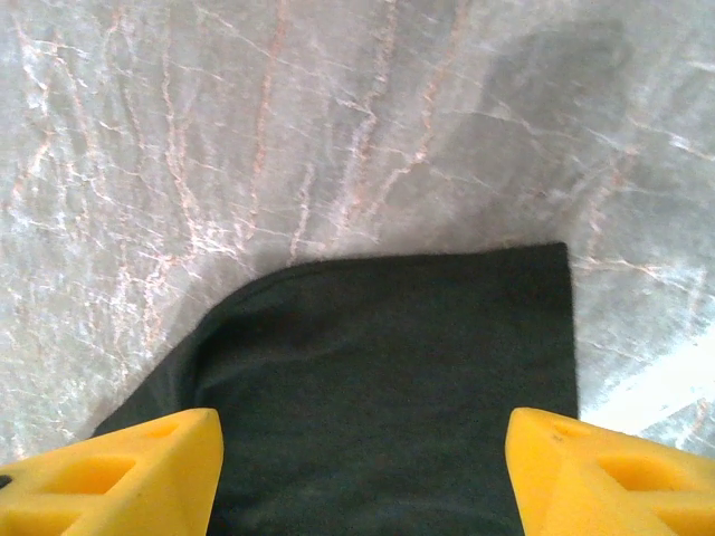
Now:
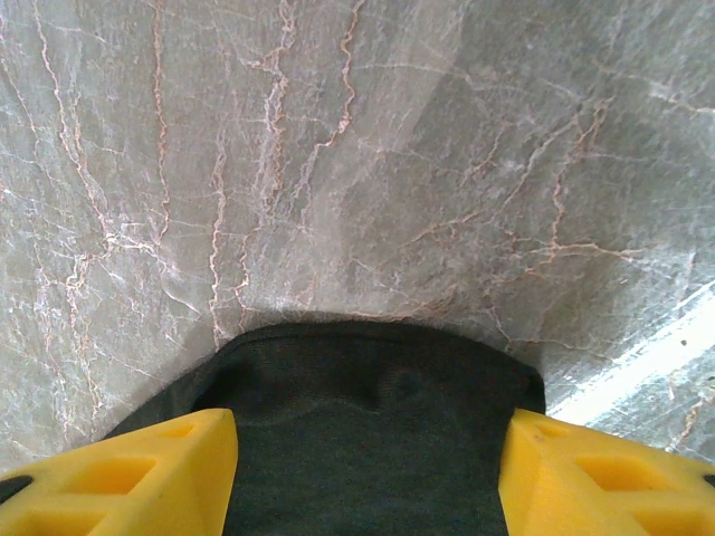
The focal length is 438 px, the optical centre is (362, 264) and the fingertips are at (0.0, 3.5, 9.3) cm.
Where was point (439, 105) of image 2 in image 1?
[502, 144]
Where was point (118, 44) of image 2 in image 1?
[233, 82]
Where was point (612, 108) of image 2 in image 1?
[642, 153]
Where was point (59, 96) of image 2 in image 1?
[172, 121]
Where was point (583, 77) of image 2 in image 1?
[620, 129]
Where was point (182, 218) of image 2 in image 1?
[267, 227]
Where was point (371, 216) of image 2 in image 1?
[436, 231]
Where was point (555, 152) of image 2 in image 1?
[595, 185]
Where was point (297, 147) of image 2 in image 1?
[378, 172]
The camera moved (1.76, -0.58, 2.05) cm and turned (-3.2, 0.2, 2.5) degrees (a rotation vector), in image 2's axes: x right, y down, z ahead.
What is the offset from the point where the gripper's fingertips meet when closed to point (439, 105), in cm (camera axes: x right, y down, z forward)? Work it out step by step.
Match in image 1: (502, 144)
Lens distortion: small
Without the rotation = (502, 144) rotated by (3.2, -0.2, -2.5) degrees = (497, 111)
Parallax in x = 497 - 439 = 58 px
Pixels from centre = 497 - 362 = 135 px
Depth = (focal length * move right - pixels from centre * move ahead) / parallax = (438 * 1.76 - 135 * 2.05) / 58 = (770.88 - 276.75) / 58 = 494.13 / 58 = 8.5 cm
Right of the camera = (x - centre x) * depth / focal length = (439 - 362) * 8.5 / 438 = 1.5 cm
Down from the camera = (y - centre y) * depth / focal length = (105 - 264) * 8.5 / 438 = -3.1 cm
From the fingertips = (right, down, depth) - fingertips = (1.5, -3.1, 8.5) - (0.0, 3.5, 9.3) = (1.5, -6.6, -0.8) cm
Is that point where the fingertips would close? no
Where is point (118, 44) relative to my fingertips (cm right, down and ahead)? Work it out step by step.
Match in image 1: (233, 82)
Lens distortion: small
Without the rotation = (233, 82) rotated by (3.2, -0.2, -2.5) degrees = (220, 58)
Parallax in x = 220 - 118 = 102 px
Pixels from centre = 220 - 362 = -142 px
Depth = (focal length * move right - pixels from centre * move ahead) / parallax = (438 * 1.76 - (-142) * 2.05) / 102 = (770.88 - (-291.1)) / 102 = 1061.98 / 102 = 10.4 cm
Right of the camera = (x - centre x) * depth / focal length = (118 - 362) * 10.4 / 438 = -5.8 cm
Down from the camera = (y - centre y) * depth / focal length = (44 - 264) * 10.4 / 438 = -5.2 cm
From the fingertips = (right, down, depth) - fingertips = (-5.8, -5.2, 10.4) - (0.0, 3.5, 9.3) = (-5.8, -8.7, 1.1) cm
Is that point where the fingertips would close? no
